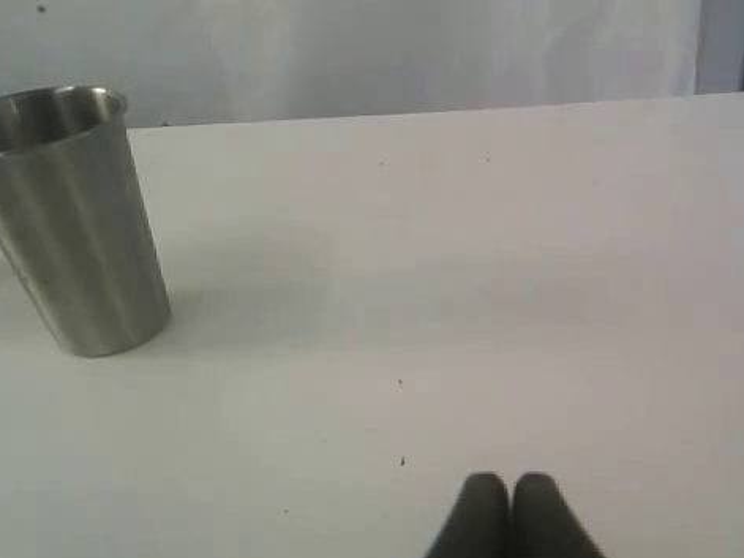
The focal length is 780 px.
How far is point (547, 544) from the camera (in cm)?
9.2
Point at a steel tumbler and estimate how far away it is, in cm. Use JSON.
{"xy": [73, 218], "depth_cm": 38.6}
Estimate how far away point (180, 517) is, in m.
0.34
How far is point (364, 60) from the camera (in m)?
0.78
